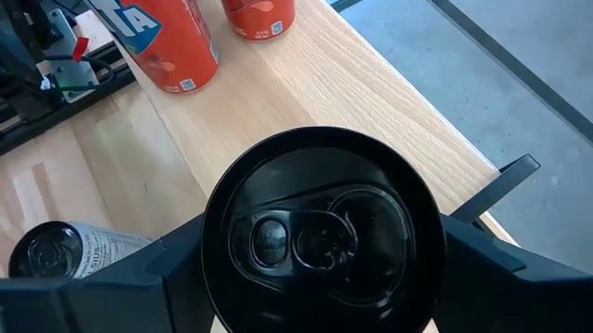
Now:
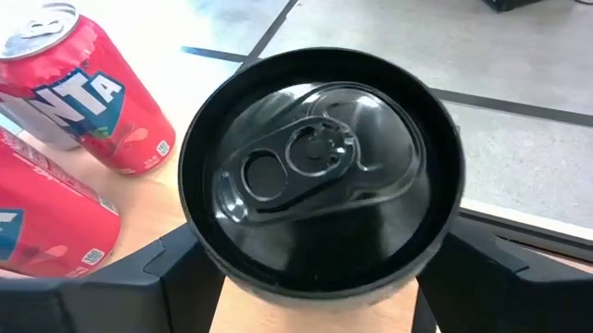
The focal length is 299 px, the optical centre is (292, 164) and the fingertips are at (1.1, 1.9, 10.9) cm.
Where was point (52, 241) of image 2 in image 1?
[168, 57]
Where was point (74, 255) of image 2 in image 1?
[177, 76]
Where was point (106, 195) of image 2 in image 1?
[216, 42]
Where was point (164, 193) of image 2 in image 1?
[258, 66]
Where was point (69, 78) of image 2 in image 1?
out of view
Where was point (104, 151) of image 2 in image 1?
[232, 5]
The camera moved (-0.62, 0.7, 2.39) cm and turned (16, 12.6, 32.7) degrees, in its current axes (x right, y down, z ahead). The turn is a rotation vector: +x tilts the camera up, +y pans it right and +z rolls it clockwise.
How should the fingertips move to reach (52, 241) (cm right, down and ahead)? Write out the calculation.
In image 1: (168, 57)
Lens distortion: small, but the point shifts too little to triangulate reliably
Estimated depth: about 17.6 cm
Right of the camera: about -14.4 cm
Down from the camera: about 4.7 cm
From the fingertips = (right, down, depth) - fingertips = (-14.4, 4.7, 17.6) - (1.1, 1.9, 10.9) = (-15.5, 2.8, 6.7) cm
Between the fingers? no
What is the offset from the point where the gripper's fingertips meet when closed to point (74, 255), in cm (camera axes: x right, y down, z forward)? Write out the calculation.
In image 1: (177, 76)
Lens distortion: small, but the point shifts too little to triangulate reliably
Estimated depth: about 19.2 cm
Right of the camera: about -14.2 cm
Down from the camera: about 6.0 cm
From the fingertips = (right, down, depth) - fingertips = (-14.2, 6.0, 19.2) - (1.1, 1.9, 10.9) = (-15.3, 4.1, 8.3) cm
Between the fingers? no
